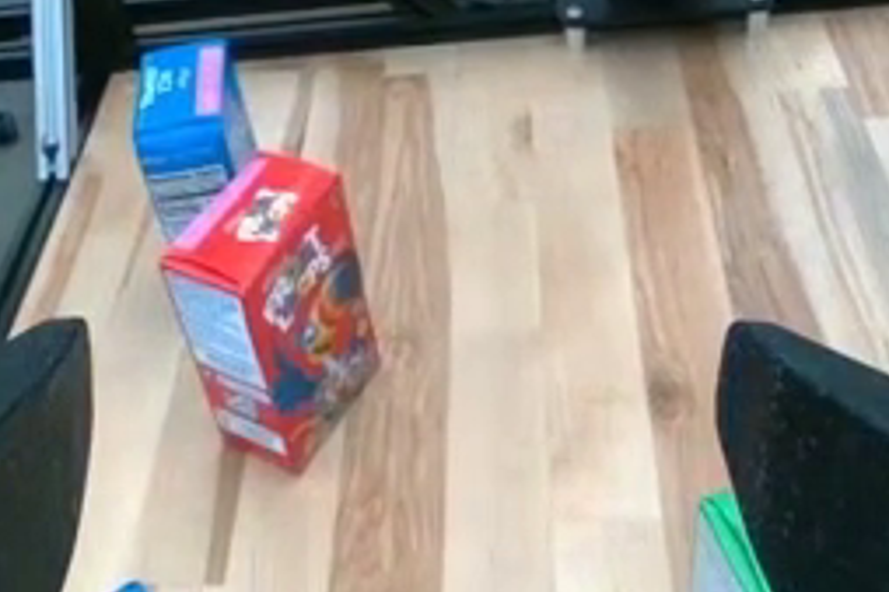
The blue cereal box at column 190, row 124 and the red box at column 260, row 264: distance, in cm? Digits only. 10.1
The red box at column 260, row 264 vs the blue cereal box at column 190, row 124, which is nearer the lens? red box
How wide should I open the fingers to get around the red box at column 260, row 264, in cm? Digits only. 8.0
